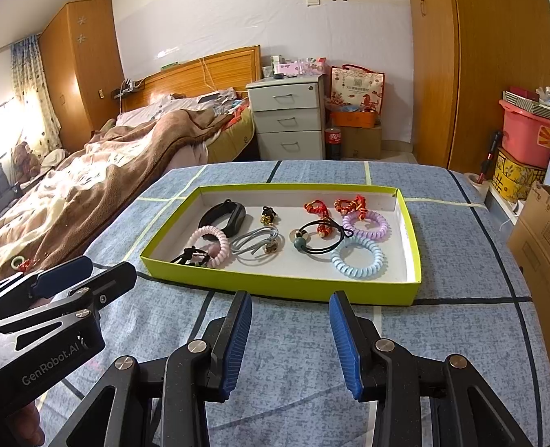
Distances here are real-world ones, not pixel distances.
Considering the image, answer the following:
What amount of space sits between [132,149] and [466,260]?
133.1 centimetres

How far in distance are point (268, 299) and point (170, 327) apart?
0.098 m

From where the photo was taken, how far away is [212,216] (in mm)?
326

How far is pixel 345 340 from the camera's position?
8.3 cm

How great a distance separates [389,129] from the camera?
1593mm

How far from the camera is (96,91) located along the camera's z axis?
1.606 m

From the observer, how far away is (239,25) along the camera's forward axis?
140.8 cm

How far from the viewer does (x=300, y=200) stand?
0.324 metres

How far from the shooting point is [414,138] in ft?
4.773

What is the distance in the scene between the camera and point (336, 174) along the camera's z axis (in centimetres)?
38.5

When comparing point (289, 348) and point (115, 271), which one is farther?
point (289, 348)

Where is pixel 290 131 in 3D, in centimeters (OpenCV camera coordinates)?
(8.1, -52.5, 135.8)

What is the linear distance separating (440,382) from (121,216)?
47.3cm

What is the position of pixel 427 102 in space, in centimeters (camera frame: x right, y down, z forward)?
(80.6, -67.1, 105.8)

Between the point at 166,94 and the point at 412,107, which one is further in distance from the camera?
the point at 166,94

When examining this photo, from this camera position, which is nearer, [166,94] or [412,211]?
[412,211]

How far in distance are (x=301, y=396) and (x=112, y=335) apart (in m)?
0.198

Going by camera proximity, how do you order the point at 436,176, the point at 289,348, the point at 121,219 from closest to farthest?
the point at 289,348 < the point at 436,176 < the point at 121,219

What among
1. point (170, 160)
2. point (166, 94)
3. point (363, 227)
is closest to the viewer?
point (363, 227)

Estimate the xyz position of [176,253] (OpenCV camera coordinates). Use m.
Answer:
(-0.120, 0.036, 0.288)

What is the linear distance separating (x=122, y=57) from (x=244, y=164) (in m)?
2.457

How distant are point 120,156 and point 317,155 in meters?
1.067

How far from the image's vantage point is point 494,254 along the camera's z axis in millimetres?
205
